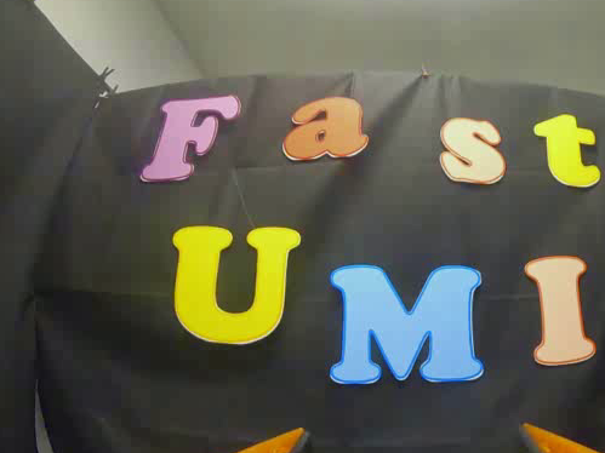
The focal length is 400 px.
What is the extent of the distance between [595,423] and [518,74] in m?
2.544

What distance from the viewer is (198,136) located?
3.859 ft

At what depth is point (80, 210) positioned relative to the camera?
3.742ft

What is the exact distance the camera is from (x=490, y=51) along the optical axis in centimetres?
220.2

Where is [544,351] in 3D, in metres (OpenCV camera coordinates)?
(0.542, 0.324, 0.739)

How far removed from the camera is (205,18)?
8.192 ft

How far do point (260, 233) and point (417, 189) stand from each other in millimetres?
418

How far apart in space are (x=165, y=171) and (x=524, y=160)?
1.026 m

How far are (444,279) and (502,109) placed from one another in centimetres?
64.6

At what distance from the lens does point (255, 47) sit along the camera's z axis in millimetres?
2680

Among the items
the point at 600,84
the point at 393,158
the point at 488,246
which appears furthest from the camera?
the point at 600,84

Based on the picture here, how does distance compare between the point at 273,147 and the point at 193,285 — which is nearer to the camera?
the point at 193,285

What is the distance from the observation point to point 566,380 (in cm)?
70.1

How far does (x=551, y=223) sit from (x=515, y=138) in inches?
12.41

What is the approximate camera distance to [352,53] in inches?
100.69

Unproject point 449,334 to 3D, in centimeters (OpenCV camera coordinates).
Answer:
(32.3, 27.8, 81.5)

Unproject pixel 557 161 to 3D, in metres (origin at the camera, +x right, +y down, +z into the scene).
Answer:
(0.687, -0.234, 0.934)

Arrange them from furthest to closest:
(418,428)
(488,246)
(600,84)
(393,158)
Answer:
1. (600,84)
2. (393,158)
3. (488,246)
4. (418,428)

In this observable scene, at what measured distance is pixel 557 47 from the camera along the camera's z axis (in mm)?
1975

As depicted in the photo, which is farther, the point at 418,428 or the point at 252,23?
the point at 252,23

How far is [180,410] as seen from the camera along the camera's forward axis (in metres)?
0.860

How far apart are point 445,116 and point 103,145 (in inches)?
43.75

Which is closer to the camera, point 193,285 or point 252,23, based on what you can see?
point 193,285
